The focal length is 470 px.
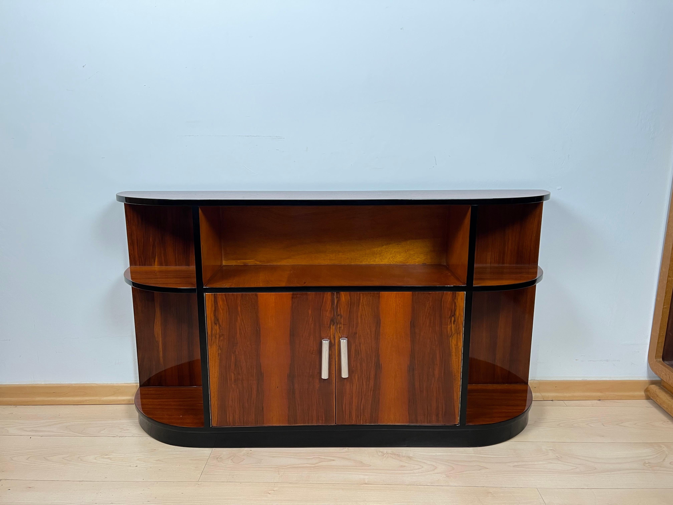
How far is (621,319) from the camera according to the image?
79.7 inches

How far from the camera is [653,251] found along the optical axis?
197 centimetres

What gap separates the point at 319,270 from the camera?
179cm

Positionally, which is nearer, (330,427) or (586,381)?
(330,427)

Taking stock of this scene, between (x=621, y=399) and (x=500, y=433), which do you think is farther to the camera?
(x=621, y=399)

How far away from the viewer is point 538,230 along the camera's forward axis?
1.79m

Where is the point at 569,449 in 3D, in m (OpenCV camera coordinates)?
(0.86, 0.72, 1.71)

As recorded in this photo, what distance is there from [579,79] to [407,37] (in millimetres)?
690

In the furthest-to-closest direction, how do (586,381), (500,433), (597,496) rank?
(586,381) → (500,433) → (597,496)

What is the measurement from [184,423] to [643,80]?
2192mm

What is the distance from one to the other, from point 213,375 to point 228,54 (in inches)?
47.0

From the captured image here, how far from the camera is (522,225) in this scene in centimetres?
182

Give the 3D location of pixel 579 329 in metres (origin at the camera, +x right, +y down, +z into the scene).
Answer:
(1.06, 0.34, 2.03)

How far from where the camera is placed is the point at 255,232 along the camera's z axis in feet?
6.00

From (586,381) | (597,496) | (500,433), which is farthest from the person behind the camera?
(586,381)

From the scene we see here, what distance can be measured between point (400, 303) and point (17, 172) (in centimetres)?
159

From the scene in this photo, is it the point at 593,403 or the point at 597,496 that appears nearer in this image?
the point at 597,496

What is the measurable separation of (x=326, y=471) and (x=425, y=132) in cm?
130

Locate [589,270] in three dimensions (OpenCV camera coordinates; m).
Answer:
(1.07, 0.08, 1.97)

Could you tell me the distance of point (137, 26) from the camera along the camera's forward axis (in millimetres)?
1753

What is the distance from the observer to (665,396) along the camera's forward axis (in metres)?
1.96

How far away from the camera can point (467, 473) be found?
5.17 ft

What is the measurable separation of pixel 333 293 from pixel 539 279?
0.73 meters
